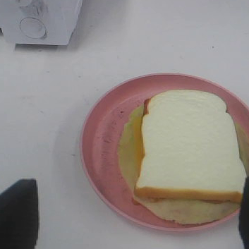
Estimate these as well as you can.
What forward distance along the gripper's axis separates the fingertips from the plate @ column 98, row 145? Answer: 27.5 cm
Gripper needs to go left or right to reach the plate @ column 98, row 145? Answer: left
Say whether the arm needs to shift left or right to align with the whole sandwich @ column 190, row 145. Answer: right
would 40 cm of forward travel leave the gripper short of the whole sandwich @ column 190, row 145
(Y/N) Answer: N
